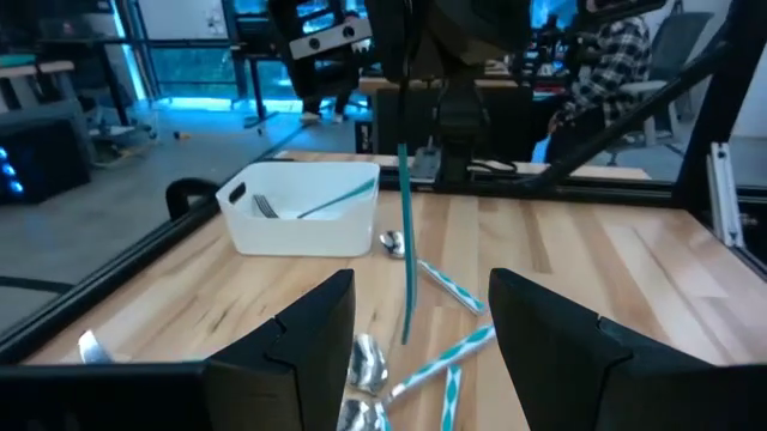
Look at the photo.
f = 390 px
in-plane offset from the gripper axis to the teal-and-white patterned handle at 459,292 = Right: 2.6in, down: 6.3in.
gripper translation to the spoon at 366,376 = Left: 1.1in, down: 6.7in, forward: 6.1in.
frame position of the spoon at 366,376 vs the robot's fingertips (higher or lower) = Lower.
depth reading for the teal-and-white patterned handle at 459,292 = 16.4in.
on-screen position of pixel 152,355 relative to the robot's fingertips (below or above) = Below.
